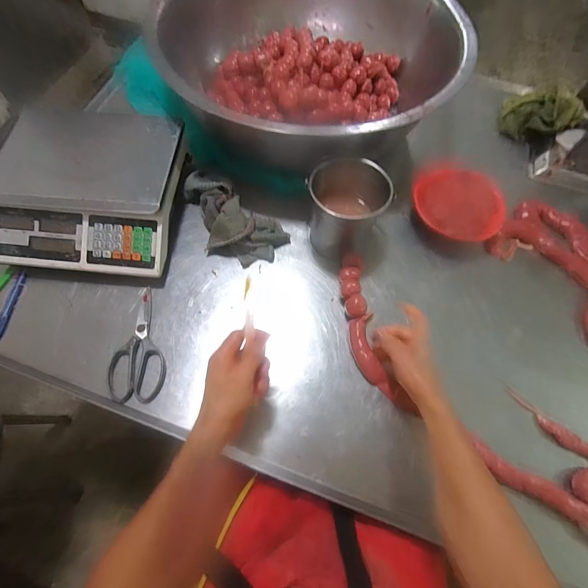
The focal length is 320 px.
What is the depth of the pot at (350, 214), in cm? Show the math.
Edge pixels: (336, 158), (336, 258)
Real span across the line of sight: about 18.3 cm
Span in pixels = 258 - 158 = 100 px
Depth = focal length * real span / span in pixels = 320 * 18.3 / 100 = 58.6 cm
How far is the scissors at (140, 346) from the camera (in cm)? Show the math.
Edge pixels: (146, 287), (146, 405)
Real span across the line of sight: about 20.4 cm
Span in pixels = 405 - 287 = 118 px
Depth = focal length * real span / span in pixels = 320 * 20.4 / 118 = 55.3 cm
